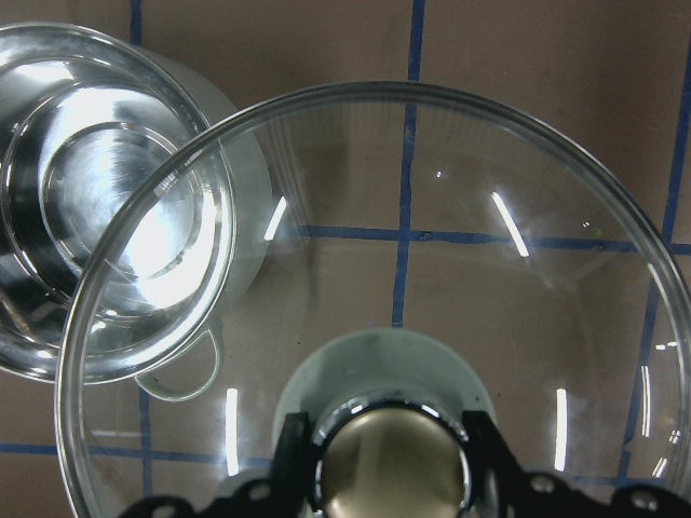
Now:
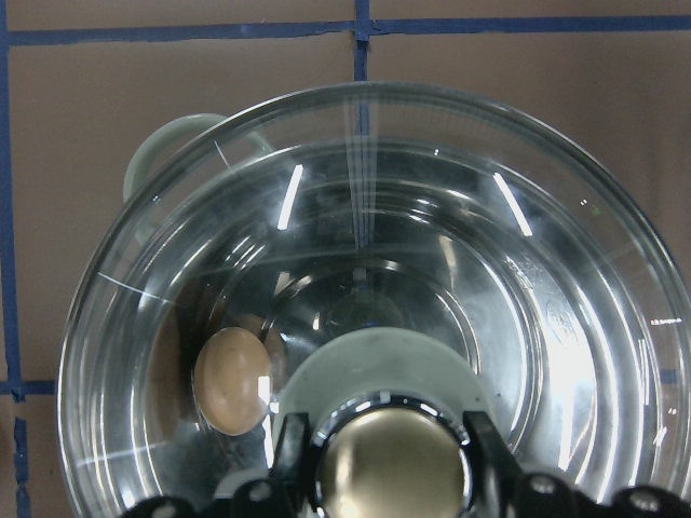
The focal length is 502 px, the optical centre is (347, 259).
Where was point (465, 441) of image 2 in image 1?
moved
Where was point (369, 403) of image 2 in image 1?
moved
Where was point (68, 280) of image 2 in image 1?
out of view
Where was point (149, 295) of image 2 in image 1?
out of view
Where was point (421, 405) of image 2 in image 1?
moved
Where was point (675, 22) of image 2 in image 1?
out of view
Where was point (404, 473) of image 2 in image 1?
moved
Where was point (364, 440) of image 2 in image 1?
moved
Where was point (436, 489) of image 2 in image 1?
moved
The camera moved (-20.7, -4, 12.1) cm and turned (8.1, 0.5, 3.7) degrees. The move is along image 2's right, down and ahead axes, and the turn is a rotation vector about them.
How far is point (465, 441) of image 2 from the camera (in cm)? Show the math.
Same point in image 1: it moved, so can't triangulate
Depth by eye ≈ 13.8 cm
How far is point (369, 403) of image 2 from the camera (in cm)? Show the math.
Same point in image 1: it moved, so can't triangulate
Depth by eye ≈ 14.2 cm
